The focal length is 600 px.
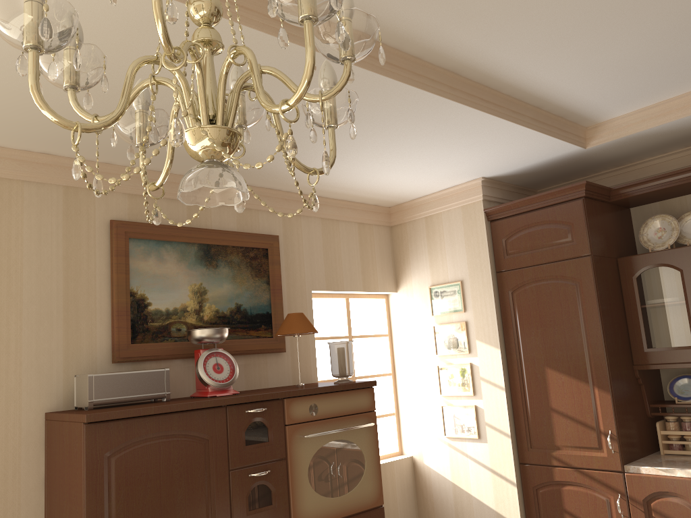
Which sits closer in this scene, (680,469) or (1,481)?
(1,481)

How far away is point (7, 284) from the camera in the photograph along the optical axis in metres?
2.56

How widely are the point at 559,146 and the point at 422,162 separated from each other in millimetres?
725

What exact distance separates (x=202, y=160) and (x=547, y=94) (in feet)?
7.60

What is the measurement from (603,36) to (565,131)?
0.88 metres

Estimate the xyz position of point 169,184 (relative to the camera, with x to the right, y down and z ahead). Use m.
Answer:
(-0.92, -0.39, 3.14)

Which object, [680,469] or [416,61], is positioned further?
[680,469]

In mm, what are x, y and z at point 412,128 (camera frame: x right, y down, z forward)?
(311, -604, 2770)

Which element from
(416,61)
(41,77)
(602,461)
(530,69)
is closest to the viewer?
(41,77)

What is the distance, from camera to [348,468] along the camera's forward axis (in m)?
3.01

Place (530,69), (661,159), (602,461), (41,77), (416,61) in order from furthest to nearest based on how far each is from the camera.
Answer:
(661,159)
(602,461)
(530,69)
(416,61)
(41,77)

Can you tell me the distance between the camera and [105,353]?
9.14 feet

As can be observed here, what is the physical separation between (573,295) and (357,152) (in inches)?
55.5

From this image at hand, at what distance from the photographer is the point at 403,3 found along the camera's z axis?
1954 millimetres

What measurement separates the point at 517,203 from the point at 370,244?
104cm

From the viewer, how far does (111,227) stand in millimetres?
2888

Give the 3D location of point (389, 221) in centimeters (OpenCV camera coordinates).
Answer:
(31, -26, 422)

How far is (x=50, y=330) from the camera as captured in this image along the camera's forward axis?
265 centimetres

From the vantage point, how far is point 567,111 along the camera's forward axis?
298cm

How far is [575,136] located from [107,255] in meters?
2.47

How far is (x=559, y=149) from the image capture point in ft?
10.6

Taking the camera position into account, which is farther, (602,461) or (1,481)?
(602,461)

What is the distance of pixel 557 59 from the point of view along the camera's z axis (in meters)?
2.43
